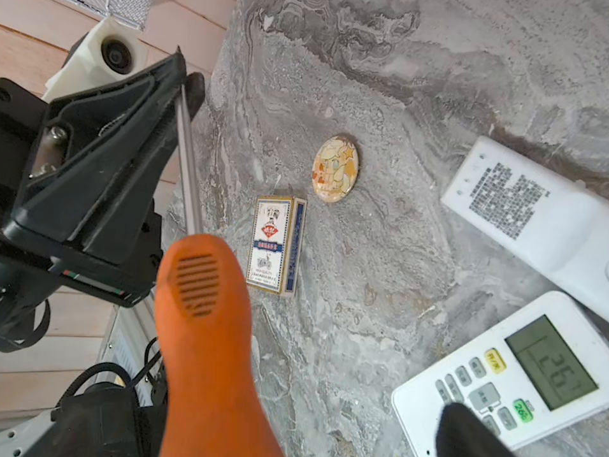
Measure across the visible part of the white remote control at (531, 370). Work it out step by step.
Actual size ≈ 12.8 cm
Opposite edges: (404, 429), (603, 338)
Size in pixels = √((603 − 404)² + (429 − 338)²) = 219 px
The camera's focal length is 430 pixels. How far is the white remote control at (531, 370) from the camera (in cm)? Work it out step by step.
Depth = focal length × actual size / size in pixels = 430 × 12.8 / 219 = 25.1 cm
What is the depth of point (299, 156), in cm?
44.0
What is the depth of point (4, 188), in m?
0.173
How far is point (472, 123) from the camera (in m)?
0.301
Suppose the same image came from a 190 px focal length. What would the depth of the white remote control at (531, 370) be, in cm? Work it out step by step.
Depth = focal length × actual size / size in pixels = 190 × 12.8 / 219 = 11.1 cm
